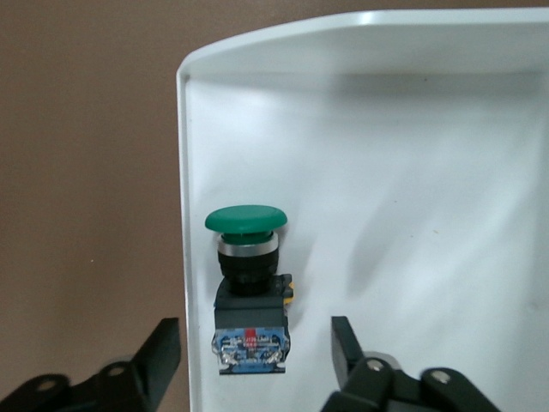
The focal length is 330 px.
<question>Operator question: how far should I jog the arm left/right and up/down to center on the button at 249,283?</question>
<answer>0.6 cm to the left and 0.6 cm up to line up with the button at 249,283.</answer>
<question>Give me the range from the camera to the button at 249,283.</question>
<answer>I'd estimate 20.9 cm.</answer>
